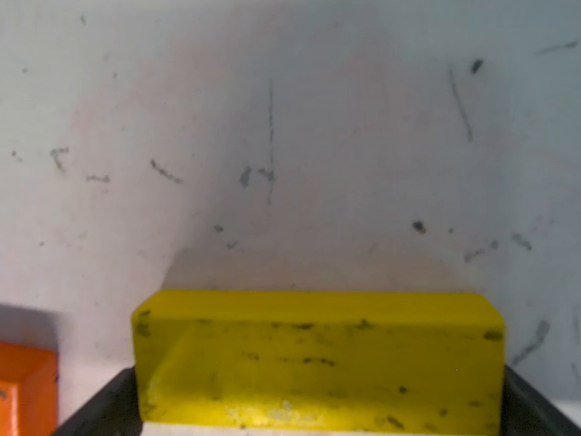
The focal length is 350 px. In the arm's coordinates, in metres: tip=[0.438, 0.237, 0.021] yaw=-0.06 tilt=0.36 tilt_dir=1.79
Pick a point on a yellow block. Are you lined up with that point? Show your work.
Yellow block: at (317, 364)
Going straight down, the gripper lands at: (305, 379)
Error right in the picture: about 0.004 m
Error up in the picture: about 0.013 m
Picture right, in the arm's axes = (cos(yaw), sin(yaw)) = (cos(-0.06), sin(-0.06)) = (0.998, -0.060)
Picture up, in the arm's axes = (-sin(yaw), cos(yaw)) = (0.060, 0.998)
Move = error right * picture right + error up * picture up = 0.004 * (0.998, -0.060) + 0.013 * (0.060, 0.998) = (0.005, 0.013) m
Goal = tip + move = (0.438, 0.237) + (0.005, 0.013) = (0.443, 0.250) m
Length of the move = sqrt(0.005^2 + 0.013^2) = 0.014 m
Lined up (within 0.02 m)? 0.014 < 0.02, so yes
